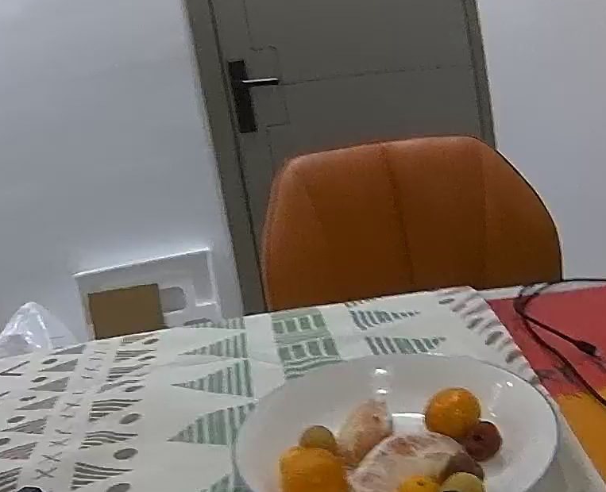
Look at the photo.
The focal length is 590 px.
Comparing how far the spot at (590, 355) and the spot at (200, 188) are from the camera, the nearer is the spot at (590, 355).
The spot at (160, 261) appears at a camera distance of 1.87 metres.
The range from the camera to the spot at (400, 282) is 0.94 metres.
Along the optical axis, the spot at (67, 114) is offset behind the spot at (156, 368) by 1.20 metres.
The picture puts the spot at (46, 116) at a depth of 1.77 metres.
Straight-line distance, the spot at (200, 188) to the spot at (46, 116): 0.56 metres.
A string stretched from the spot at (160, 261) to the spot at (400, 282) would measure 1.11 metres.
